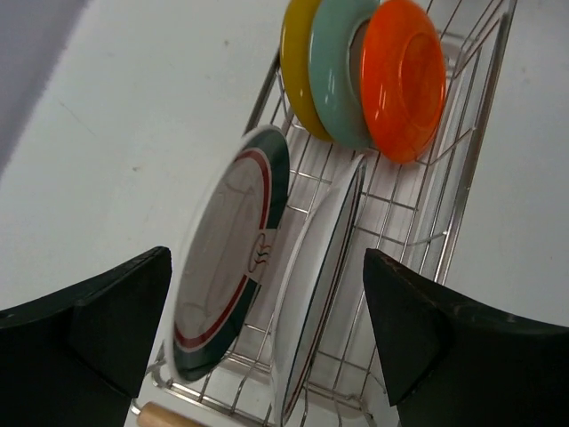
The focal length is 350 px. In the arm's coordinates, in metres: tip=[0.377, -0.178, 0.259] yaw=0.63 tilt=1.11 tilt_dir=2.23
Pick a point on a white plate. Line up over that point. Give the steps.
White plate: pixel (313, 271)
Going straight down, the gripper lands at: (290, 281)
Error right in the picture ≈ 0.020 m
Error up in the picture ≈ -0.005 m, ignoring height (the point only appears above the landing spot because of the viewpoint)
Picture right, in the arm's axes = (cos(yaw), sin(yaw)) = (cos(0.63), sin(0.63)) = (0.808, 0.589)
Picture up, in the arm's axes = (-sin(yaw), cos(yaw)) = (-0.589, 0.808)
Move = error right * picture right + error up * picture up = 0.020 * (0.808, 0.589) + (-0.005) * (-0.589, 0.808) = (0.019, 0.008) m
New position = tip + move = (0.377, -0.178) + (0.019, 0.008) = (0.396, -0.170) m
Distance to move = sqrt(0.019^2 + 0.008^2) = 0.021 m
Lined up before the move (within 0.02 m)? 0.021 >= 0.02, so no
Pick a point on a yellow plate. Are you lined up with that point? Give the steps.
Yellow plate: pixel (305, 108)
Going straight down, the gripper lands at: (290, 281)
Error right in the picture ≈ 0.019 m
Error up in the picture ≈ 0.145 m
Picture right, in the arm's axes = (cos(yaw), sin(yaw)) = (cos(0.63), sin(0.63)) = (0.808, 0.589)
Picture up, in the arm's axes = (-sin(yaw), cos(yaw)) = (-0.589, 0.808)
Move = error right * picture right + error up * picture up = 0.019 * (0.808, 0.589) + 0.145 * (-0.589, 0.808) = (-0.070, 0.128) m
New position = tip + move = (0.377, -0.178) + (-0.070, 0.128) = (0.307, -0.050) m
Distance to move = sqrt((-0.070)^2 + 0.128^2) = 0.146 m
Lined up (within 0.02 m)? 0.146 >= 0.02, so no
